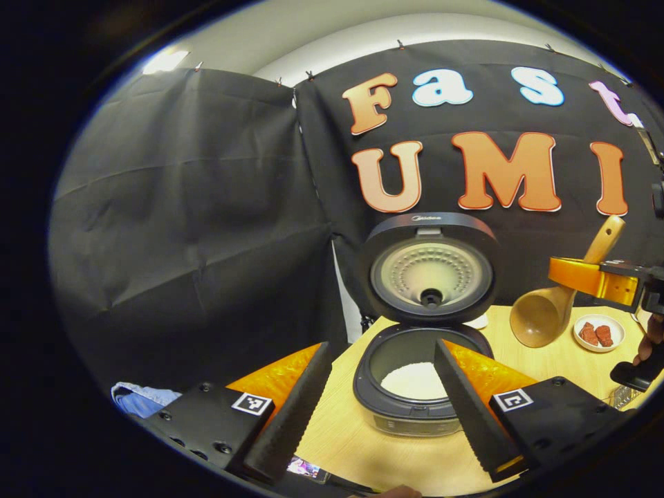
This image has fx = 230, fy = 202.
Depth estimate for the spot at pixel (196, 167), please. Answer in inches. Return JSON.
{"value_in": 22.9}
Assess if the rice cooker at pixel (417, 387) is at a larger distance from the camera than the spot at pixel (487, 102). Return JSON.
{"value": false}
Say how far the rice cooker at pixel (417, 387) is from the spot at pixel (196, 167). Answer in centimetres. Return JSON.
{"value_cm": 89.8}
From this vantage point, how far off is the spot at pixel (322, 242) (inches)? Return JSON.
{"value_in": 41.7}
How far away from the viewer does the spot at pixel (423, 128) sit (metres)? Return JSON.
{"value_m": 0.626}
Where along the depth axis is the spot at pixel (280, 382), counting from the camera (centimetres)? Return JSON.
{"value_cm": 9.0}
